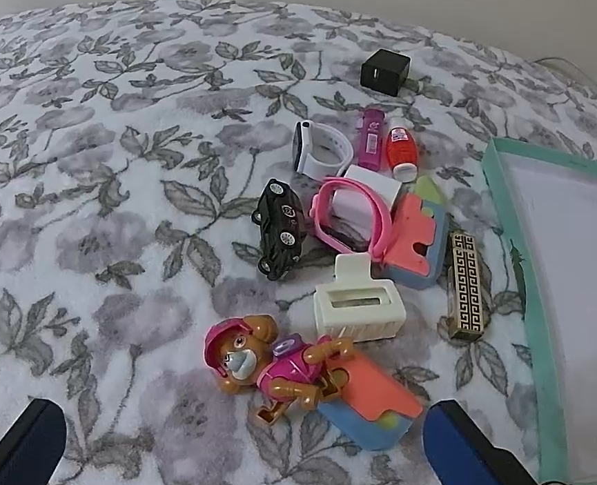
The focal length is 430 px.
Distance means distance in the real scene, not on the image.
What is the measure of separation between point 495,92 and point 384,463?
45.1 centimetres

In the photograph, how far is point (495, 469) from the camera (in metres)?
0.07

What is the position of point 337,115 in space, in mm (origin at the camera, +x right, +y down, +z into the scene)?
(41, -127, 411)

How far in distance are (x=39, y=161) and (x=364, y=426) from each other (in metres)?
0.37

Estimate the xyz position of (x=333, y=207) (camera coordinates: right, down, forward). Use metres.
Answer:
(0.027, -0.027, 0.320)

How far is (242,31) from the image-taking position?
1.711 ft

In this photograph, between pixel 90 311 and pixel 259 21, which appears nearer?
pixel 90 311

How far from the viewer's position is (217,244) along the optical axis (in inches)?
12.13

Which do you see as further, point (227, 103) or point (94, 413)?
point (227, 103)

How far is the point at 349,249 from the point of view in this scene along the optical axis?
295 mm

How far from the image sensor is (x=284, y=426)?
9.16 inches

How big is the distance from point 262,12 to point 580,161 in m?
0.46

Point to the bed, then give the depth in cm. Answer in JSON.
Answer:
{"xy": [23, 223], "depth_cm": 31.1}

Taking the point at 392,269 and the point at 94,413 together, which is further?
the point at 392,269

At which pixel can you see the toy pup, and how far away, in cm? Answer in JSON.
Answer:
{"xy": [265, 371], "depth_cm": 22.2}

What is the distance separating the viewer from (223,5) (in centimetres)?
58.3

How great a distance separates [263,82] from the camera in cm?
44.5

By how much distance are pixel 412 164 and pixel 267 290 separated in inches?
6.47

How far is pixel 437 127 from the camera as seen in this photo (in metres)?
0.41
